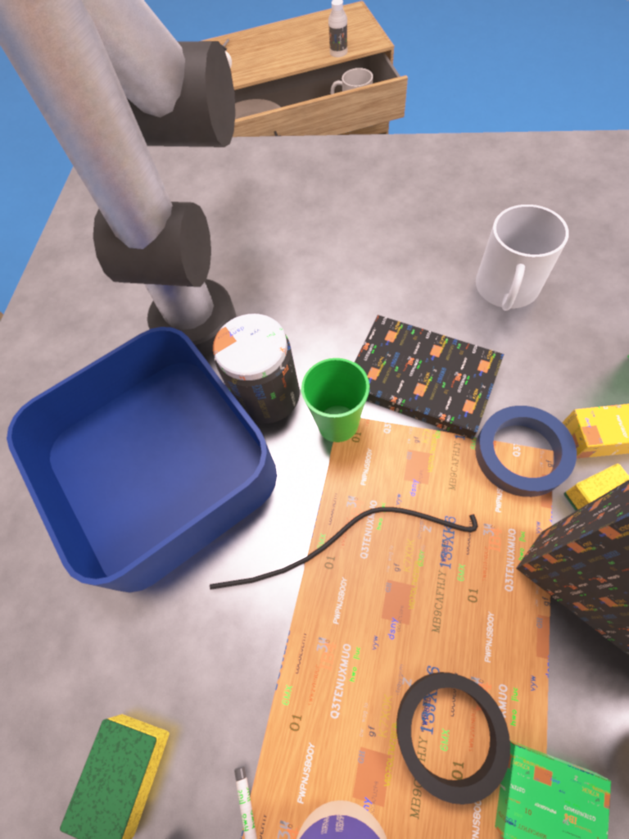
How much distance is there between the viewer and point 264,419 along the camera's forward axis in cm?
58.8

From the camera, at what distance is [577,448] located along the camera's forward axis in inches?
21.23

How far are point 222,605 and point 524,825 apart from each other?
0.33 metres

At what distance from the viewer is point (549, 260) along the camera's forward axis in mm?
577

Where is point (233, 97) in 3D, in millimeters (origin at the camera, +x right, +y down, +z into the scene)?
(-91, -365, 526)

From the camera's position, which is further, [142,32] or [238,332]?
[238,332]

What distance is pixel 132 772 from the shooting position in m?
0.42

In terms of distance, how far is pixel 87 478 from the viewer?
0.59 metres

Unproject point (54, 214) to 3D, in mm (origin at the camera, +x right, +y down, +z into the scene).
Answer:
(-457, -361, 816)

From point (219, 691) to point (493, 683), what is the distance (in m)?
0.28

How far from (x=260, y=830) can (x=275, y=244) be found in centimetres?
72.8

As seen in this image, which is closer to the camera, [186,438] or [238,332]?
[238,332]

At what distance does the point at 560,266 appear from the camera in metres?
0.68

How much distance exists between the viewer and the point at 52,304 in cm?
72.4

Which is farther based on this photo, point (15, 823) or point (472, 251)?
point (472, 251)

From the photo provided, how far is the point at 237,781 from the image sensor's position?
1.424ft

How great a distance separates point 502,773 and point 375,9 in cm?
342.5

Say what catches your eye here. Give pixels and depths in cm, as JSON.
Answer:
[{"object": "mug", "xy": [510, 265], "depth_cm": 58.8}, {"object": "jar", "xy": [258, 367], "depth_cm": 49.7}]
